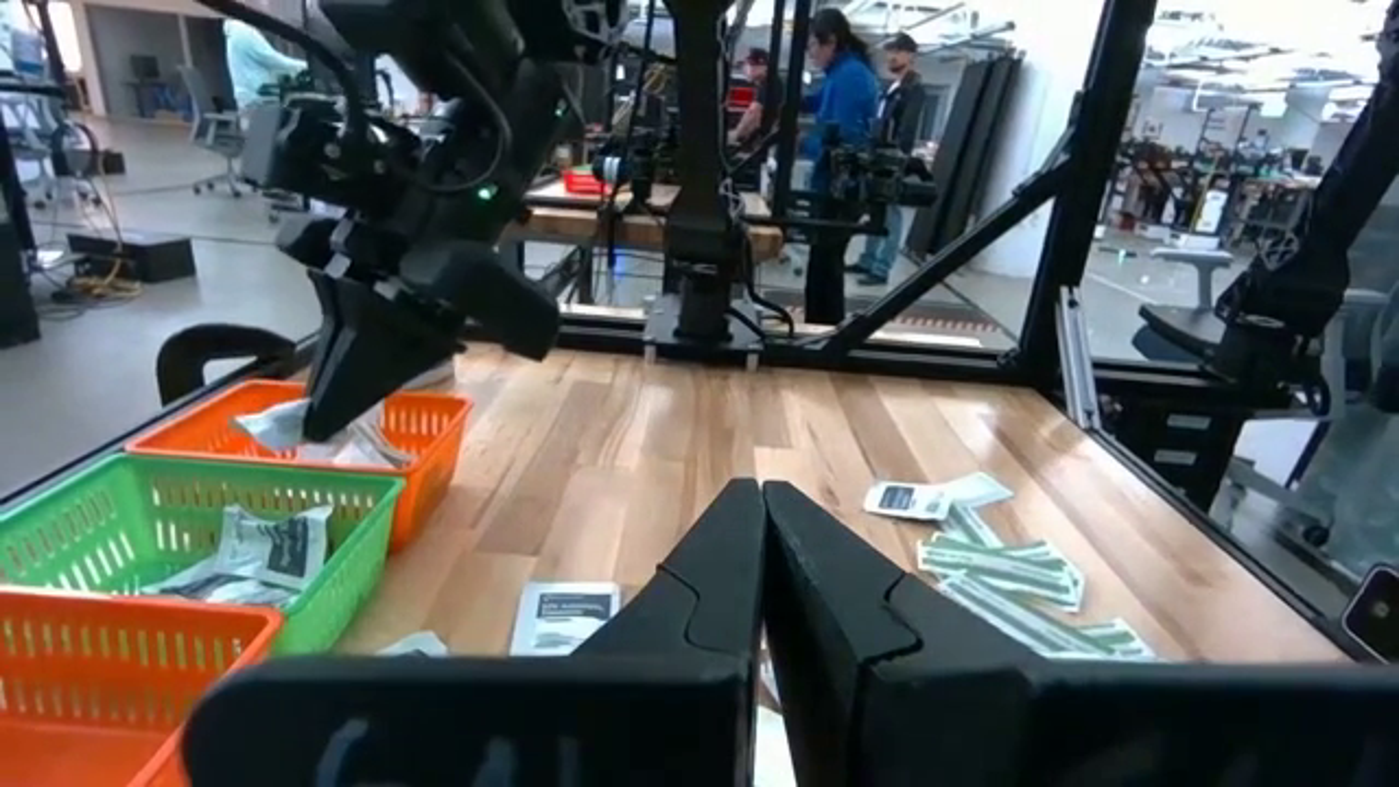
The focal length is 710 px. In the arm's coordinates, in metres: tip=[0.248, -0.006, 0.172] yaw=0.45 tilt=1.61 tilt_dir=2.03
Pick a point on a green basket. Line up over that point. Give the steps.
Green basket: at (119, 527)
Going straight down, the gripper lands: below the image
Offset right in the image ~ -0.304 m
Offset up in the image ~ 0.226 m
Image right, in the arm's axes = (cos(yaw), sin(yaw)) = (cos(0.45), sin(0.45)) = (0.900, 0.435)
Image up, in the arm's axes = (-sin(yaw), cos(yaw)) = (-0.435, 0.900)
Move = offset right * image right + offset up * image up = -0.304 * (0.900, 0.435) + 0.226 * (-0.435, 0.900) = (-0.372, 0.071) m
New position = tip + move = (0.248, -0.006) + (-0.372, 0.071) = (-0.124, 0.065) m
Length of the move = sqrt((-0.372)**2 + 0.071**2) = 0.379 m
Lined up before moving (within 0.02 m)? 0.379 >= 0.02, so no
